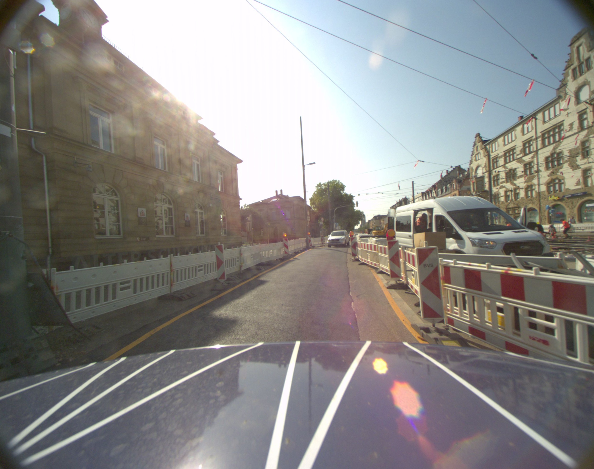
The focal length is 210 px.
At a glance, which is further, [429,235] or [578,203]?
[578,203]

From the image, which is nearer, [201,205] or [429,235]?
[429,235]

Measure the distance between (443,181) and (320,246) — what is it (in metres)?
66.0

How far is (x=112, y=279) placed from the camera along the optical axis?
13.4 feet

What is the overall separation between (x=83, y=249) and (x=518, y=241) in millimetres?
15874

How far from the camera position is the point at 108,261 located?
974 centimetres

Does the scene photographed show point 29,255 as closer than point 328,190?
Yes

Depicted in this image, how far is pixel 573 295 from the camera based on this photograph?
2.66 m

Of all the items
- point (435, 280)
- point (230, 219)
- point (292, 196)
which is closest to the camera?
point (435, 280)

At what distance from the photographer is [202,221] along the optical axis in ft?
57.7

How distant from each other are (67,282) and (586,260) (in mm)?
18779

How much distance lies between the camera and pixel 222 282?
19.7 feet

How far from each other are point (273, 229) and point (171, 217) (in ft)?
127

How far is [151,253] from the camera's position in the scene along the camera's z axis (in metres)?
11.9

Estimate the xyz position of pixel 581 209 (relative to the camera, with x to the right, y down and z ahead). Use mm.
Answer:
(36739, -3565, 27071)

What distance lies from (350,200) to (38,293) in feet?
197

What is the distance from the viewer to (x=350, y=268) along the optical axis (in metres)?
10.3

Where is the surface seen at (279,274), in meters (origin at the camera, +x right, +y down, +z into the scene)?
(-0.75, 1.48, 8.30)

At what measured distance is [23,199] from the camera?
7924 mm

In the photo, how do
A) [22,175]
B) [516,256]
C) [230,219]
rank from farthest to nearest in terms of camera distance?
[230,219] → [22,175] → [516,256]

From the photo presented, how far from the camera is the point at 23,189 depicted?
7.97 m

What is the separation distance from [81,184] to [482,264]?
607 inches

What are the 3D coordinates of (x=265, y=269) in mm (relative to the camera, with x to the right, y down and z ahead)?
(-1549, 1575, 10005)
